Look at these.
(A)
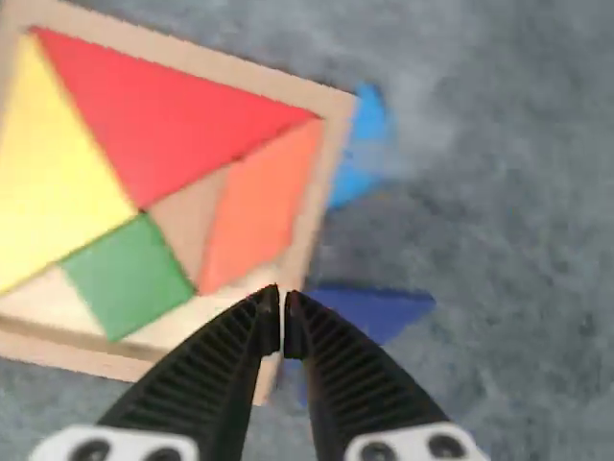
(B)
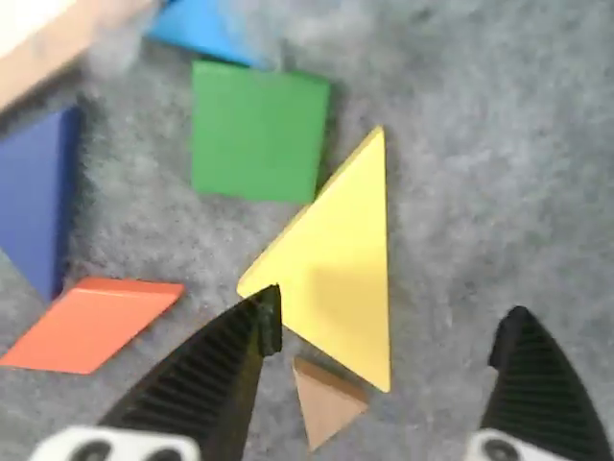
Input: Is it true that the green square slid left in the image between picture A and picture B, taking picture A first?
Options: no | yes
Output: no
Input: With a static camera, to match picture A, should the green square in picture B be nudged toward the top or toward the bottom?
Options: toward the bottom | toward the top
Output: toward the bottom
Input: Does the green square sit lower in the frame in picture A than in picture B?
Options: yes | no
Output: yes
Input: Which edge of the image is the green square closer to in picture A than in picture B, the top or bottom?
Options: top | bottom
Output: bottom
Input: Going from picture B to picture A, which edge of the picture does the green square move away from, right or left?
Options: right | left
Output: right
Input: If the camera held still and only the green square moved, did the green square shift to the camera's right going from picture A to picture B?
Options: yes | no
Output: yes
